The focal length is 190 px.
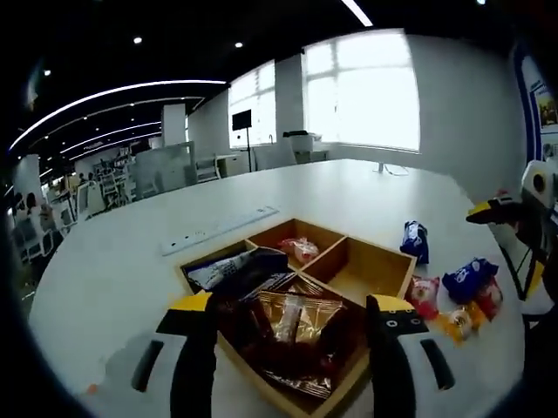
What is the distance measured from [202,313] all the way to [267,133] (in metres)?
3.589

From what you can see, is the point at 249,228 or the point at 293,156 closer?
the point at 249,228

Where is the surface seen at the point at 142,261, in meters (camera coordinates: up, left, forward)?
(-0.091, 0.265, 0.243)

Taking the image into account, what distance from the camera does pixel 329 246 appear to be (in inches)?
10.17

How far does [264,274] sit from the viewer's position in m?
0.162

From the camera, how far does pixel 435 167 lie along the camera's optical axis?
5.189ft

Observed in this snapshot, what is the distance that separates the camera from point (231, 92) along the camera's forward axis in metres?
3.627

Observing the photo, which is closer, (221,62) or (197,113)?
(221,62)

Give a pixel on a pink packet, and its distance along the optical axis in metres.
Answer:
(301, 250), 0.237 metres

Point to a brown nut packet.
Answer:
(296, 329)

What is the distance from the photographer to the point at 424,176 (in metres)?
1.022

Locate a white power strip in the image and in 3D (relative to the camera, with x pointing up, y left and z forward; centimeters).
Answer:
[218, 233], at (-4.5, 14.2, 34.7)

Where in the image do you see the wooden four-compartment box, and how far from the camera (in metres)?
[389,292], 0.182 metres

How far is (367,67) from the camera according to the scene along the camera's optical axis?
1691 mm

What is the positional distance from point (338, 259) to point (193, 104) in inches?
245.86

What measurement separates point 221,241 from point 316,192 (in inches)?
15.39

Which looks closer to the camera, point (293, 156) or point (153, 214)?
point (153, 214)

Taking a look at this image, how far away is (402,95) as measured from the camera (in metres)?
1.571

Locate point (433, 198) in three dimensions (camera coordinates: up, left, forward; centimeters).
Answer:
(4.9, -55.6, 54.0)

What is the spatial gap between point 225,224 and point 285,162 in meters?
1.352

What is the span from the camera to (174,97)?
338.2cm
